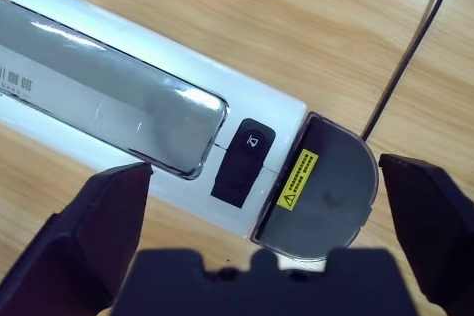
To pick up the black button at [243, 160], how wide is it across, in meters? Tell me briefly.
The width across the black button at [243, 160] works out to 0.021 meters.
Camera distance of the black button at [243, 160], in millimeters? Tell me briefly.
The black button at [243, 160] lies at roughly 162 millimeters from the camera.
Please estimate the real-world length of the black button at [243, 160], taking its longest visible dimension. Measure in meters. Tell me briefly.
The physical length of the black button at [243, 160] comes to roughly 0.047 meters.
